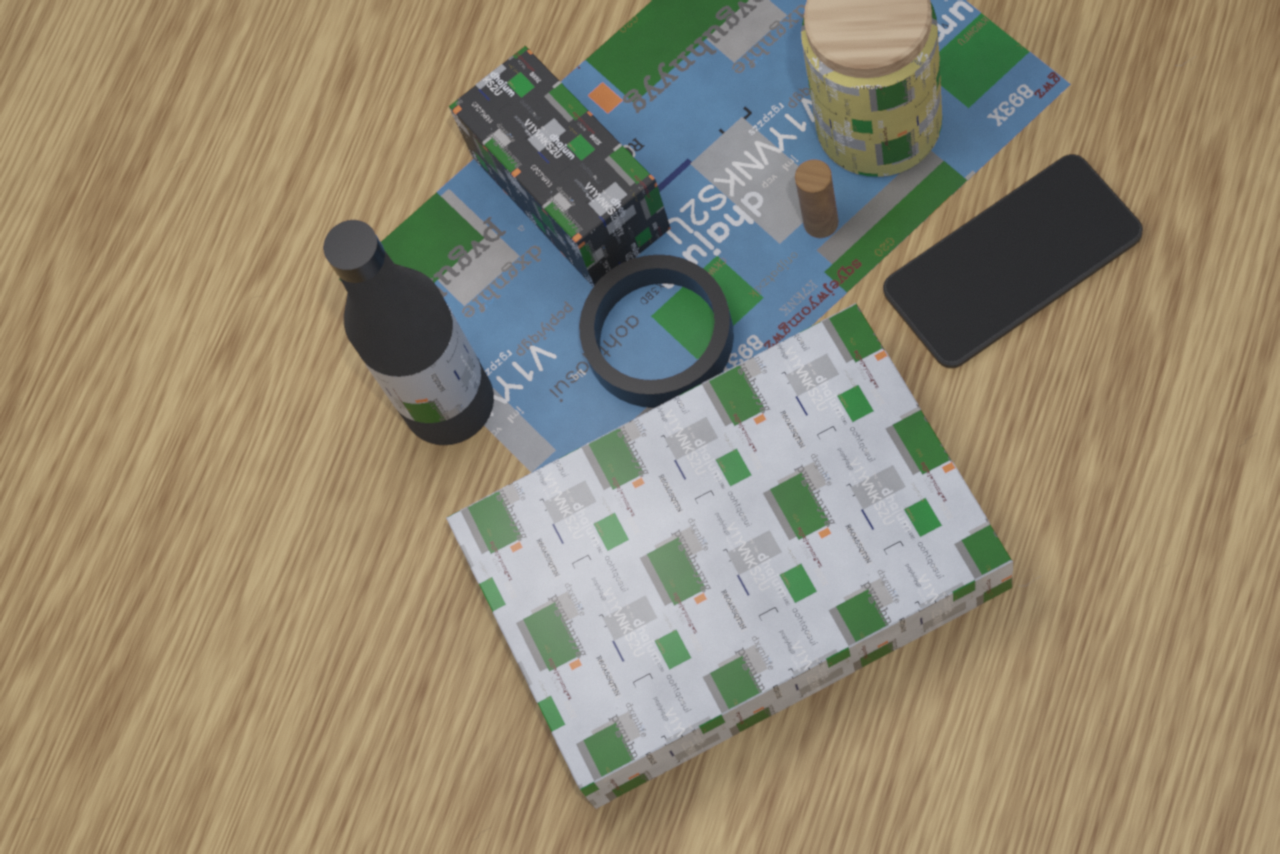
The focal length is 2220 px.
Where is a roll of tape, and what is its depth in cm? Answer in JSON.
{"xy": [637, 279], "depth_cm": 141.0}
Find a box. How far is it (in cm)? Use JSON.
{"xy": [729, 554], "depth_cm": 129.2}
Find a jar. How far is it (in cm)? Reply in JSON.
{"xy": [874, 81], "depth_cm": 131.2}
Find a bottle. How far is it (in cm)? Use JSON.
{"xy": [409, 339], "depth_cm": 126.6}
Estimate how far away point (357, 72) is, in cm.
151.3
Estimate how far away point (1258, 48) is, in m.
1.417
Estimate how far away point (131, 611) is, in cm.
139.5
